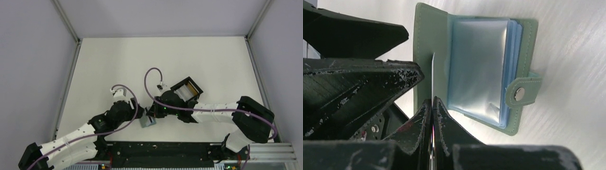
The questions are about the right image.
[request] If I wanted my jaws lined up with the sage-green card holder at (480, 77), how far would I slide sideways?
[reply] right: 0.039 m
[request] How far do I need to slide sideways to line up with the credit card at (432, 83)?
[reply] left: 0.001 m
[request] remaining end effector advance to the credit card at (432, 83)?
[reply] 0.021 m
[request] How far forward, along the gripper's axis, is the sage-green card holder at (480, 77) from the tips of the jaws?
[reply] 0.029 m
